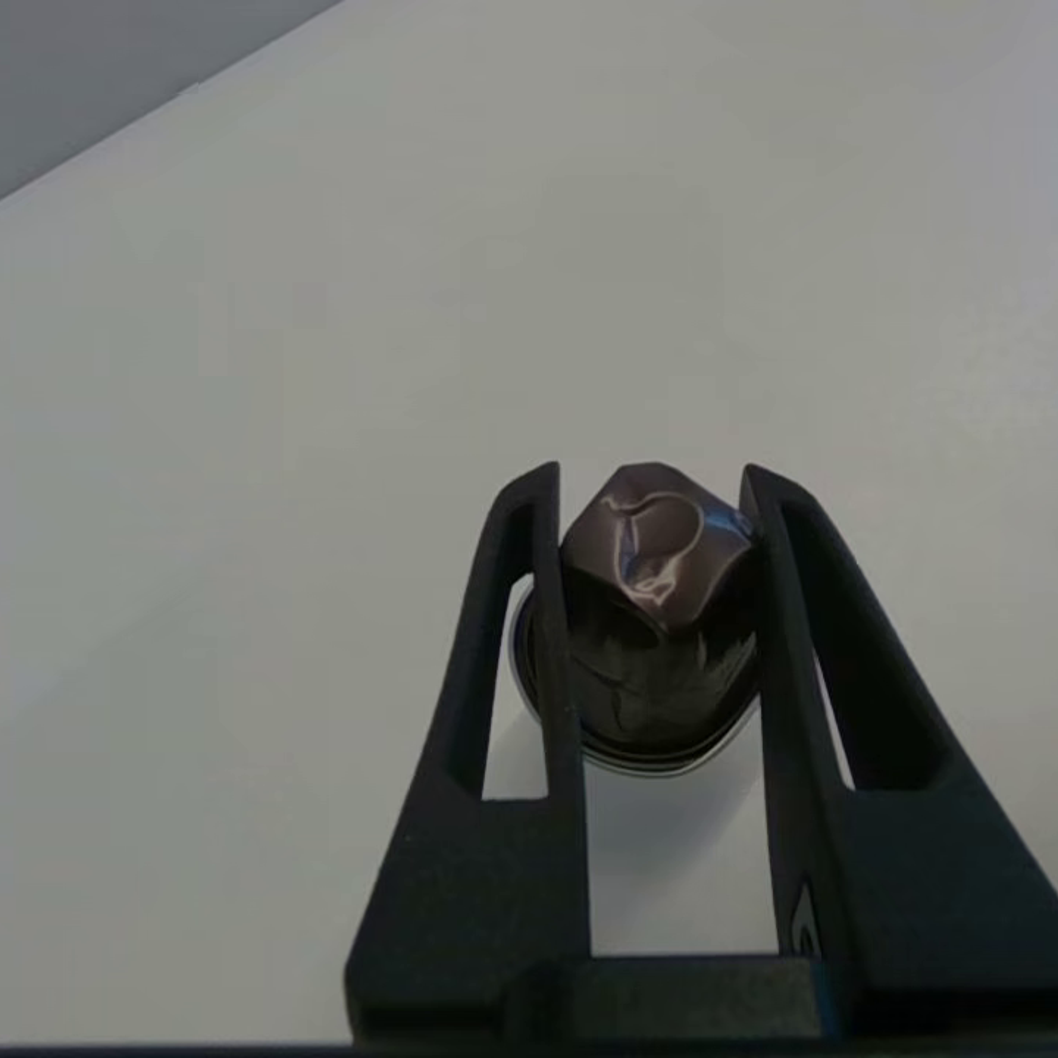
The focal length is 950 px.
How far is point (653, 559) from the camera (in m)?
0.11
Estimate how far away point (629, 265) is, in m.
0.23
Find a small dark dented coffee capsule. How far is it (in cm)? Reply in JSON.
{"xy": [656, 545], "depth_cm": 10.8}
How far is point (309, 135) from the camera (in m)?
0.27
